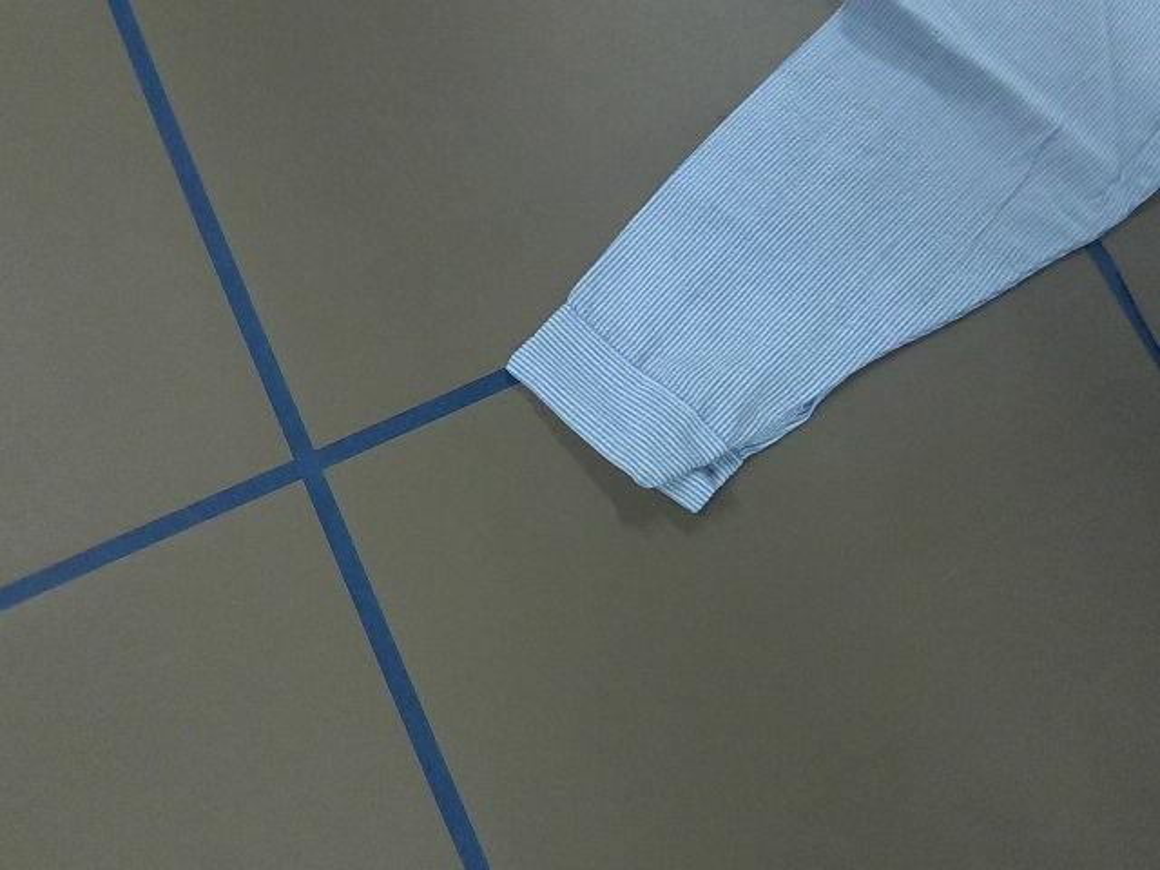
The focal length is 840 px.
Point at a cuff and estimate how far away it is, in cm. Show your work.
Position in the image: (638, 425)
Edge pixels: (535, 335), (715, 490)
Size in pixels = sqrt((715 - 535)^2 + (490 - 335)^2) = 238 px
True size: about 11.2 cm
Depth = focal length * true size / size in pixels = 840 * 11.2 / 238 = 39.5 cm
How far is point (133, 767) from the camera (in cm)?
36.6
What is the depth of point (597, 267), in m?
0.41
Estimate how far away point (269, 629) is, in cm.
37.8
